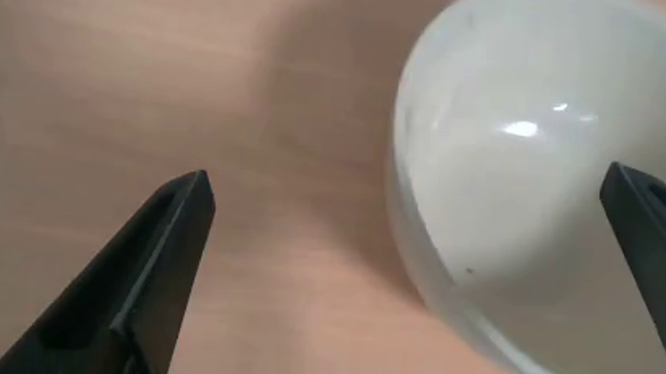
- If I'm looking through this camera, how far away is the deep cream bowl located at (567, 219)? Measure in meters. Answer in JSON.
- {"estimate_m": 0.203}
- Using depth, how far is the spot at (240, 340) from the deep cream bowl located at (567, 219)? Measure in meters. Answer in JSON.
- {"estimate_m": 0.133}
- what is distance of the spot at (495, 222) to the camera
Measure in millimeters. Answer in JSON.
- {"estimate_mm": 200}
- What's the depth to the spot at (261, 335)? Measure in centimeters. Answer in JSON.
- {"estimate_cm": 16.4}
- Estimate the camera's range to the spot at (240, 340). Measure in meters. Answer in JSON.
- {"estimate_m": 0.162}
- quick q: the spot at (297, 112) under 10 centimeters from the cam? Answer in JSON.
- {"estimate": false}
